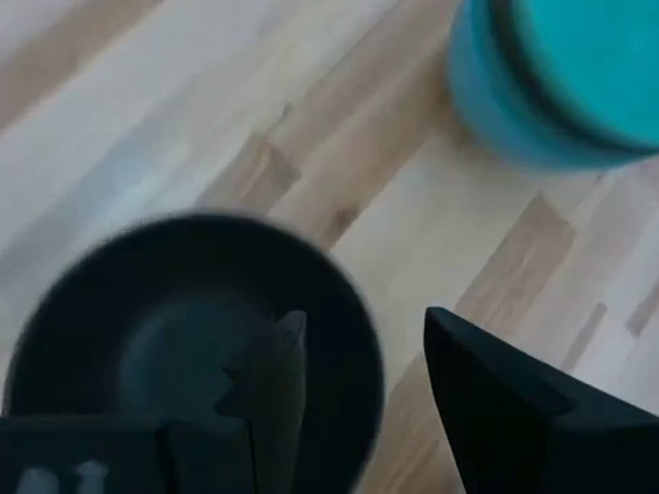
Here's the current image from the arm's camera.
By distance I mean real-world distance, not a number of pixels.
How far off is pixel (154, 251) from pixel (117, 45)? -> 13.7 centimetres
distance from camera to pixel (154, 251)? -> 20.2 centimetres
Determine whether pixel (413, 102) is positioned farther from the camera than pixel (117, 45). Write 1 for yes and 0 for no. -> 1
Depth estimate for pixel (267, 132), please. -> 27.4 centimetres
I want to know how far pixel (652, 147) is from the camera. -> 20.4 centimetres
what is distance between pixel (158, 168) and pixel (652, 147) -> 25.1 centimetres
